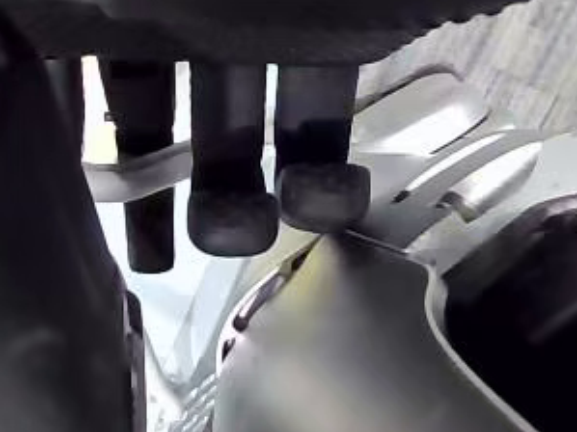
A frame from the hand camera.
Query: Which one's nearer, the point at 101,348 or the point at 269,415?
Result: The point at 101,348
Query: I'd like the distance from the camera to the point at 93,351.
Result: 7.6 cm
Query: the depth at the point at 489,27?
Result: 63.8 cm
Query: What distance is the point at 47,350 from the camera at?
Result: 6.8 cm
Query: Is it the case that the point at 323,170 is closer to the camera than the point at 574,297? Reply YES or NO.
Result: YES
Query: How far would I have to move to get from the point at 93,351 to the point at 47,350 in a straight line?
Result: 0.8 cm
